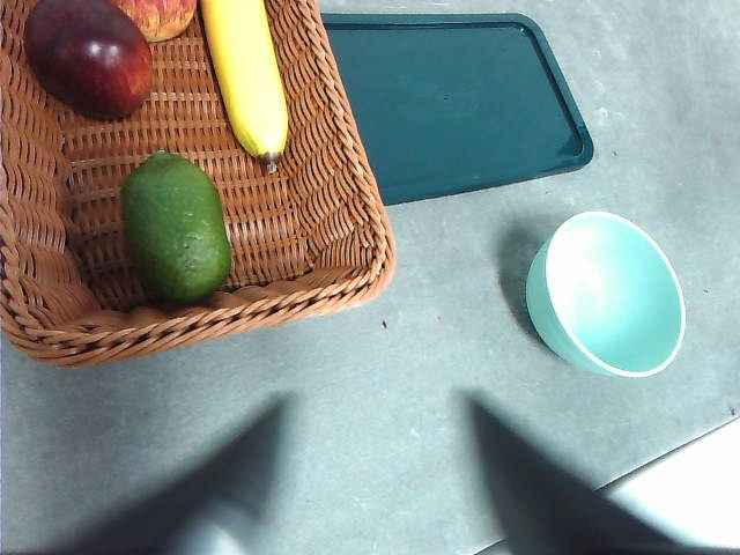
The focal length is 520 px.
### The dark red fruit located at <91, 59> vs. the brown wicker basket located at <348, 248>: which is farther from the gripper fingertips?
The dark red fruit.

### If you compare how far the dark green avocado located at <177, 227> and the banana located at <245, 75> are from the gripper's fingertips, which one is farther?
The banana.

